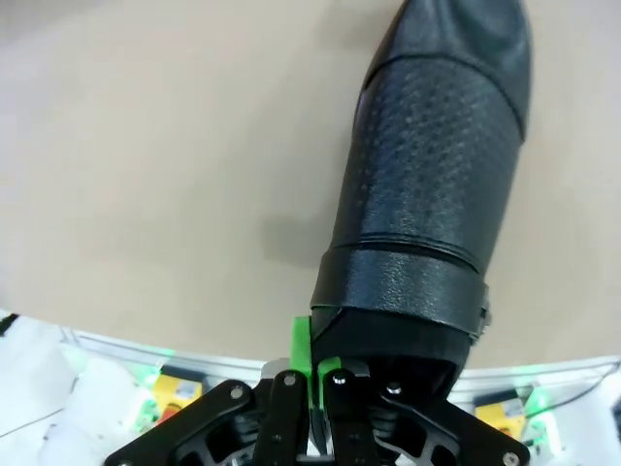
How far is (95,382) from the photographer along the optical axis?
0.476 m

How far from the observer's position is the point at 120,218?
222 millimetres

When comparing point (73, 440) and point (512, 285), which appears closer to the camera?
point (512, 285)

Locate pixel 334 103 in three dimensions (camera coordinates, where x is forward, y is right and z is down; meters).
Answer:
(0.172, 0.012, -0.069)

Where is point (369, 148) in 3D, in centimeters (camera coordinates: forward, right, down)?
(12.9, 2.2, -3.4)

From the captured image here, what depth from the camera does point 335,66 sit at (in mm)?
163

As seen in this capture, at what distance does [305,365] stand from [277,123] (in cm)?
12.5

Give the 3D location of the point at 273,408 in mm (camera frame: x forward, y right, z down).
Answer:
(90, -10, 47)

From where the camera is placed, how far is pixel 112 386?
48.0 cm

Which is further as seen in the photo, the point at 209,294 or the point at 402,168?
the point at 209,294

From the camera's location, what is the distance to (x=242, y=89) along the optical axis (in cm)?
17.4

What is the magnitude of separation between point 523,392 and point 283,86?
53.9cm

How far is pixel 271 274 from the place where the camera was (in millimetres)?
227

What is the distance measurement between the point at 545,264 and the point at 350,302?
169 millimetres

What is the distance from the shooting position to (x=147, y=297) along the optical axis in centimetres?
25.4

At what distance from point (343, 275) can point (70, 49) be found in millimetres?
220

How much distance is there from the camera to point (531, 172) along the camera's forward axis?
173 millimetres

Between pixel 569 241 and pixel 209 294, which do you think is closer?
pixel 569 241

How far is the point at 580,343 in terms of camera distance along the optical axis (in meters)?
0.227

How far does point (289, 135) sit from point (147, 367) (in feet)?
1.661

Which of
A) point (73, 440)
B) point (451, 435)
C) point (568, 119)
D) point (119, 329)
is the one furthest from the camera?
point (73, 440)

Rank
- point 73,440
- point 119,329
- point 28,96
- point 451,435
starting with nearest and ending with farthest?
point 451,435, point 28,96, point 119,329, point 73,440

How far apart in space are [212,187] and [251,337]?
11.9 centimetres
